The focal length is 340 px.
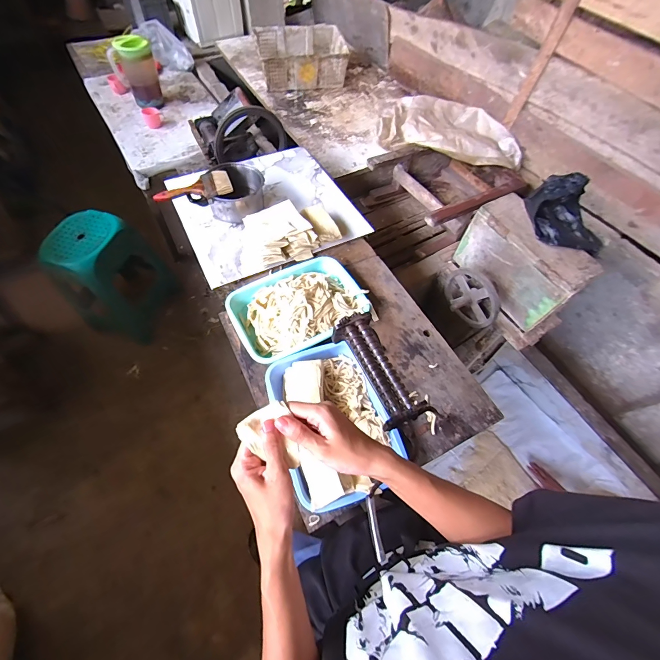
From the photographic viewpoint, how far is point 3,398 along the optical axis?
127.9 centimetres

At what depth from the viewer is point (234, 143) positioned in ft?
3.90

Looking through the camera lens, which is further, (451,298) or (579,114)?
(579,114)

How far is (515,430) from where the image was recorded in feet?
5.02

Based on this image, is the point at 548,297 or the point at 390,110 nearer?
the point at 548,297

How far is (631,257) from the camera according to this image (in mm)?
1308

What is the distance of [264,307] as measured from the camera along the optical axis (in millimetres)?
804

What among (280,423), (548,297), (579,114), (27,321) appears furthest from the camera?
(27,321)

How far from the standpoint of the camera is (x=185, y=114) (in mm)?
1706

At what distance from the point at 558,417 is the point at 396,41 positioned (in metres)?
2.04

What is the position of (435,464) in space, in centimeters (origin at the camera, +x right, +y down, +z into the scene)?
(45.4, 57.7, 144.0)

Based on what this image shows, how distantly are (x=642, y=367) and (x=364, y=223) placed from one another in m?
1.44

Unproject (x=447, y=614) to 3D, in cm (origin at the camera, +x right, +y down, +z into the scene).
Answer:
(9.8, 23.9, 28.2)

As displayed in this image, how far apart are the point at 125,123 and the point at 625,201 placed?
7.346 feet

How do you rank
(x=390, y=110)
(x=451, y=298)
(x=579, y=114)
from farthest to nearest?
(x=390, y=110), (x=579, y=114), (x=451, y=298)

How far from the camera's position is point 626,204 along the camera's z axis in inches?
51.01

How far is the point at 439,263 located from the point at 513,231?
0.31 meters

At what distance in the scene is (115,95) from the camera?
1.74 metres

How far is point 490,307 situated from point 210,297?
1.39 meters

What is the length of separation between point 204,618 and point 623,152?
226.1cm

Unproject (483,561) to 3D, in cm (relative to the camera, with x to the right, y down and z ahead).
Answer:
(15.8, 23.9, 34.7)

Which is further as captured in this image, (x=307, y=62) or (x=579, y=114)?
(x=307, y=62)

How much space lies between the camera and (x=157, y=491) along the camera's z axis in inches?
51.71
